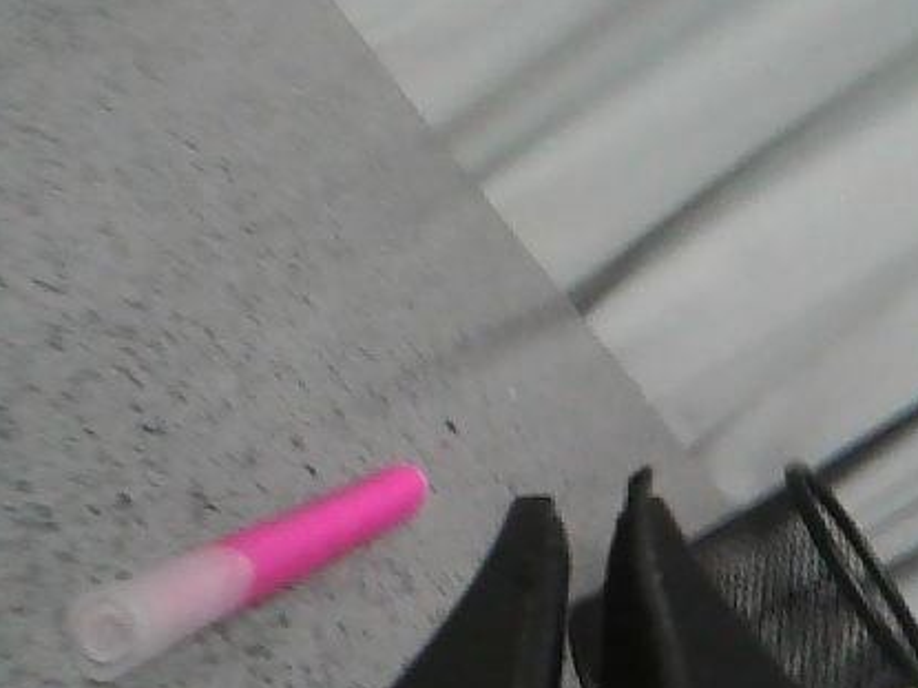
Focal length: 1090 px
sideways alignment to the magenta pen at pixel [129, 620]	left by 3 inches
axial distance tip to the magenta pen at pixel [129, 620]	3 inches
